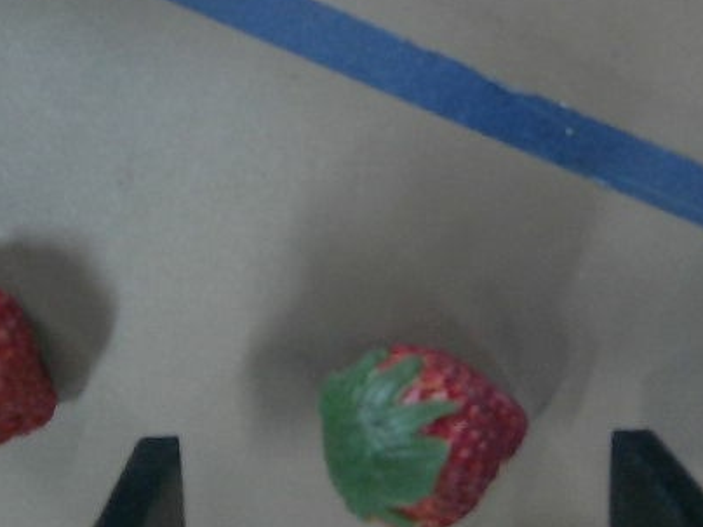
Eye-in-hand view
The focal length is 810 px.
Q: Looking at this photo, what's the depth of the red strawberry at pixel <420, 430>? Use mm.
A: approximately 129 millimeters
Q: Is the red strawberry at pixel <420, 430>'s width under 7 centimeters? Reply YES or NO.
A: YES
